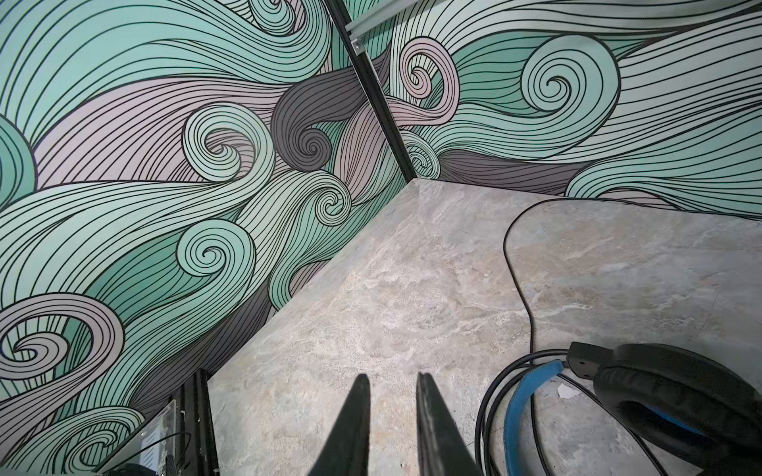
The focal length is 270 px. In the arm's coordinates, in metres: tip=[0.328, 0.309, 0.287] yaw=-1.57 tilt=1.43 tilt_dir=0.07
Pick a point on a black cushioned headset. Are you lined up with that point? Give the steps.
Black cushioned headset: pixel (681, 400)
Spot straight below the gripper: below the image
Error right in the image ≈ 0.152 m
Error up in the image ≈ 0.043 m
Image right, in the arm's axes = (cos(yaw), sin(yaw)) = (cos(-1.57), sin(-1.57)) = (0.001, -1.000)
Image up, in the arm's axes = (-sin(yaw), cos(yaw)) = (1.000, 0.001)
Move = error right * image right + error up * image up = 0.152 * (0.001, -1.000) + 0.043 * (1.000, 0.001) = (0.043, -0.152) m
New position = tip + move = (0.328, 0.309) + (0.043, -0.152) = (0.371, 0.157) m
Length of the move = sqrt(0.043^2 + (-0.152)^2) = 0.158 m
Lined up (within 0.02 m)? 0.158 >= 0.02, so no
